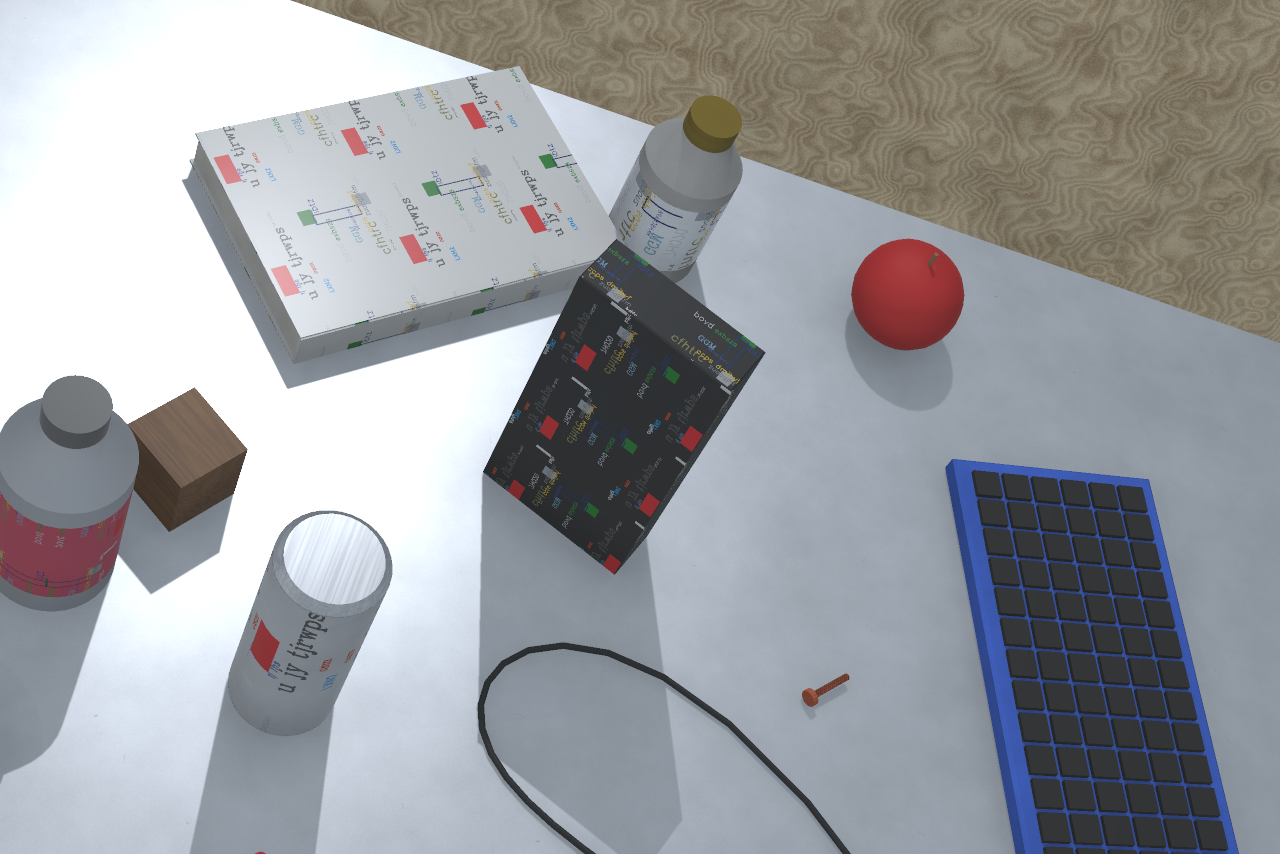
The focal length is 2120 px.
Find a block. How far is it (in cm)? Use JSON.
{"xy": [185, 459], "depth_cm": 103.3}
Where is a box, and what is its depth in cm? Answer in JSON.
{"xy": [619, 405], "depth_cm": 103.5}
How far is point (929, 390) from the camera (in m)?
1.266
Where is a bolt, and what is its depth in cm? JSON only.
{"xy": [814, 695], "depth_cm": 111.6}
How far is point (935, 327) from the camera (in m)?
1.238
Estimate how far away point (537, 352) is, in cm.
119.0
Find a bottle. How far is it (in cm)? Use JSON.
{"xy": [680, 186], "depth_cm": 117.2}
